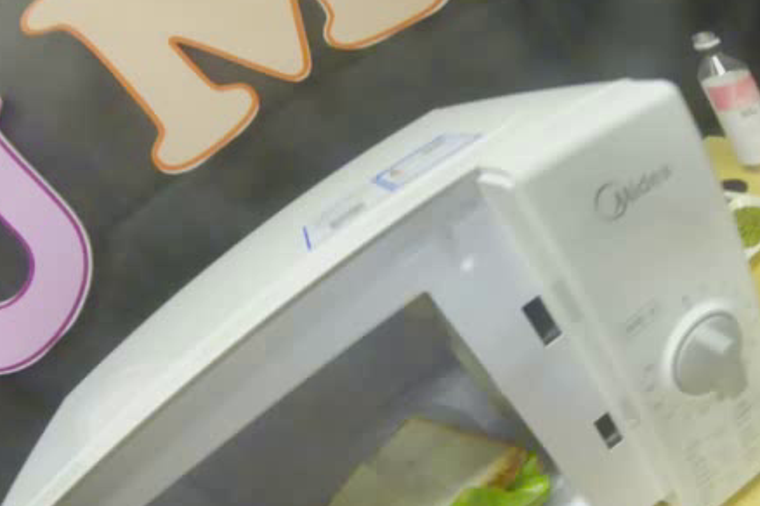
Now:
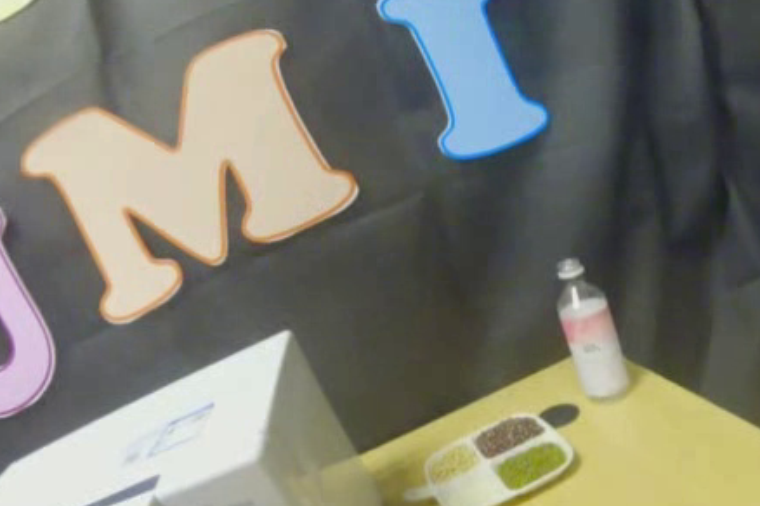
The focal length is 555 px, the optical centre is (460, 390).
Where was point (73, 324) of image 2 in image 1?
[113, 201]
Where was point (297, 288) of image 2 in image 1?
[404, 98]
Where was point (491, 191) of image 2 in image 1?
out of view
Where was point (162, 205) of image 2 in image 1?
[219, 27]
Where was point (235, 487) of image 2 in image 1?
[644, 144]
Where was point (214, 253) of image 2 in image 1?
[295, 68]
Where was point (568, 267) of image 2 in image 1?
[703, 38]
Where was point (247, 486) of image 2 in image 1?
[662, 139]
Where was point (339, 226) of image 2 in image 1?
[432, 30]
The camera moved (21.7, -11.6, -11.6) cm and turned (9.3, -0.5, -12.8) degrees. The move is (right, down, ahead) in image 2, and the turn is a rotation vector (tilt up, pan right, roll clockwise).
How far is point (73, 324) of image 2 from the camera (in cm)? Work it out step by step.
In image 1: (113, 201)
Lens distortion: too large to triangulate
Depth ~ 58.5 cm
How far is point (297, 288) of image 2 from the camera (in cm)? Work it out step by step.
In image 1: (404, 98)
Lens distortion: too large to triangulate
Depth ~ 65.9 cm
